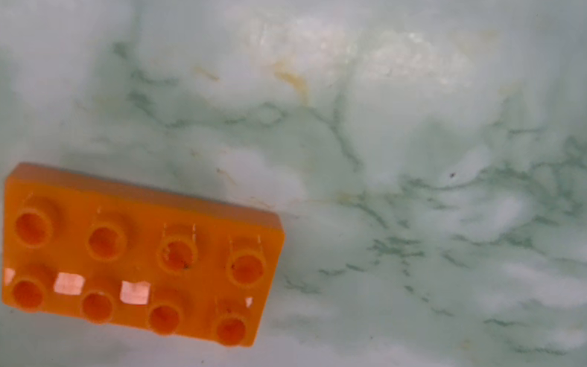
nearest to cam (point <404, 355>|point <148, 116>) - point <148, 116>
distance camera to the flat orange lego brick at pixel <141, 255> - 10.8cm
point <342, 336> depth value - 14.0cm
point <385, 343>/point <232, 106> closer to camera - point <232, 106>
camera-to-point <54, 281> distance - 10.5cm
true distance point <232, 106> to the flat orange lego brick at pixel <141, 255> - 3.7cm
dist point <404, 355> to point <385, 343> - 0.7cm
